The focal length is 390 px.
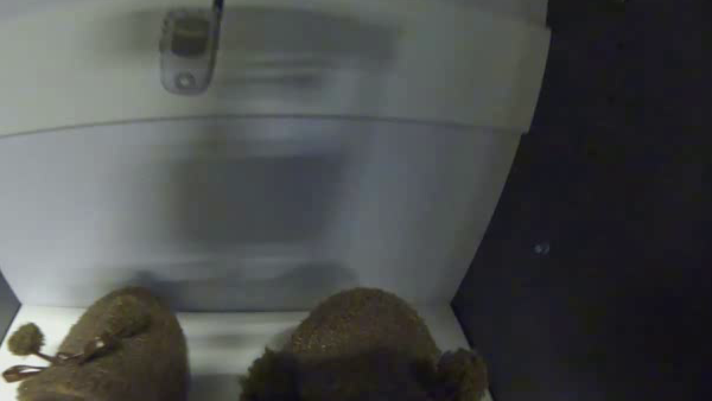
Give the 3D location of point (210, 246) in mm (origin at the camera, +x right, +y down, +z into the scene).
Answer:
(-81, 29, 205)

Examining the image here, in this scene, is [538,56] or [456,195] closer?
[538,56]

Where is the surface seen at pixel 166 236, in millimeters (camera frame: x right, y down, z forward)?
(-104, 22, 197)

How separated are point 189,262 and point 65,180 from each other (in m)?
0.091

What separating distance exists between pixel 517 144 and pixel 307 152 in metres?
0.111

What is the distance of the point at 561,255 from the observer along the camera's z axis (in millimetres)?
163

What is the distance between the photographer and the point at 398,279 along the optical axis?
24.3cm

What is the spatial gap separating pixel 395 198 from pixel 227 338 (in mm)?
140

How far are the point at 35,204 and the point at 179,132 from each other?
0.108m

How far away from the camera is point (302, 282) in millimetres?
233

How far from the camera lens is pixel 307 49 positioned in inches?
5.97

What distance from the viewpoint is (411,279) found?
24.5 cm

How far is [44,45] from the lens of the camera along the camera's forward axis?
4.81 inches

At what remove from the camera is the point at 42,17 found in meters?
0.113

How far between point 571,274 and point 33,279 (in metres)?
0.331

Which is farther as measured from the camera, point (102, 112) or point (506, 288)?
point (506, 288)

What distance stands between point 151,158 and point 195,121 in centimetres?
3.2

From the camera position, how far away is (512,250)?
204 millimetres

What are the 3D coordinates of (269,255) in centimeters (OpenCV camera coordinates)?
(-4.8, 3.6, 21.4)

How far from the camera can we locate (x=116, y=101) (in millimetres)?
148
